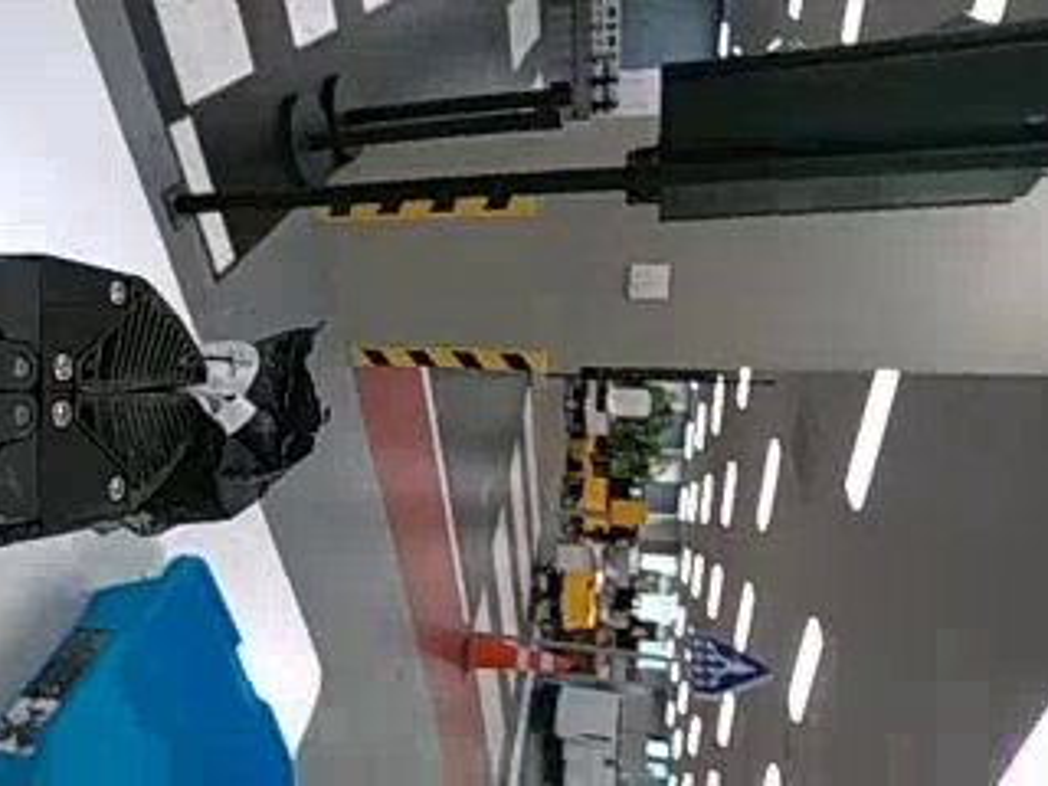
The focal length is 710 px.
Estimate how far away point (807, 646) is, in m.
5.333
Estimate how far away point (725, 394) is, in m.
9.095
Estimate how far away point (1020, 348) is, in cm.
219.0
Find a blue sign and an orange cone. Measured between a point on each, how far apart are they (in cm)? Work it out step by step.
Blue sign: pixel (728, 669), depth ≈ 433.9 cm
Orange cone: pixel (496, 653), depth ≈ 484.8 cm
Difference across the image ≈ 138.6 cm
Depth difference = 484.8 − 433.9 = 50.9 cm
Straight-line distance = √(difference across the image² + depth difference²) = √(138.6² + 50.9²) = 147.7 cm
